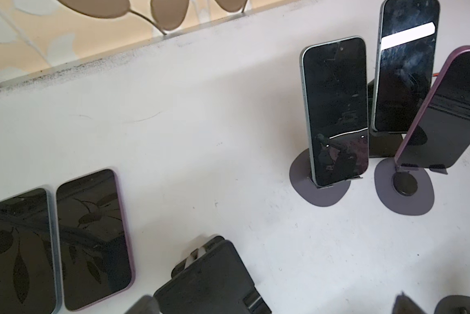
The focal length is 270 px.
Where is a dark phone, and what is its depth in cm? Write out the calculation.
Location: (335, 110)
Opposite edges: (331, 42), (344, 180)
Apparent span = √((344 - 331)² + (180 - 42)²) = 139 px
True span ≈ 14.5 cm
Distance from the camera = focal length · true span / apparent span = 270 · 14.5 / 139 = 28.2 cm
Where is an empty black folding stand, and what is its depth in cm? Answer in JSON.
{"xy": [214, 306], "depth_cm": 23.3}
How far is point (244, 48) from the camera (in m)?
0.491
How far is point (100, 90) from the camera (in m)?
0.431
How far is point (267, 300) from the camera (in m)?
0.310
